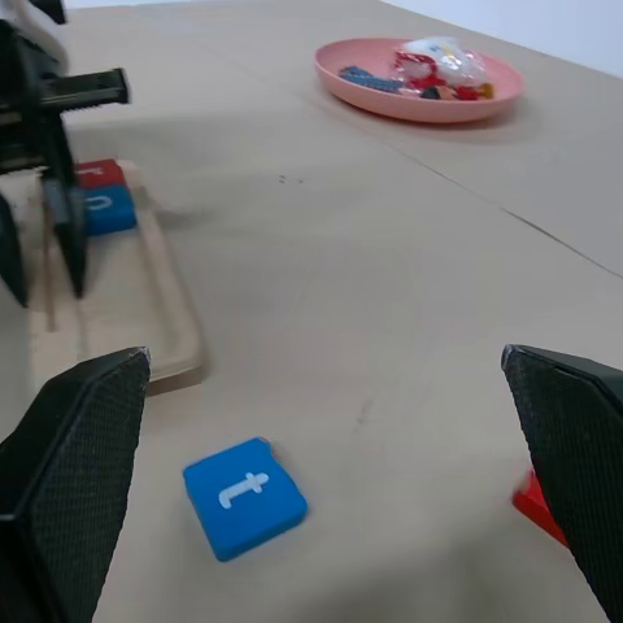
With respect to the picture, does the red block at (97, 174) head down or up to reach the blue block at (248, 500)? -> down
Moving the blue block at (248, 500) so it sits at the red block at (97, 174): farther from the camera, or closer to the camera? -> farther
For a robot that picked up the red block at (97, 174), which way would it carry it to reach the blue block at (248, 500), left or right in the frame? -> right
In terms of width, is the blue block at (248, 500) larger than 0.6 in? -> yes
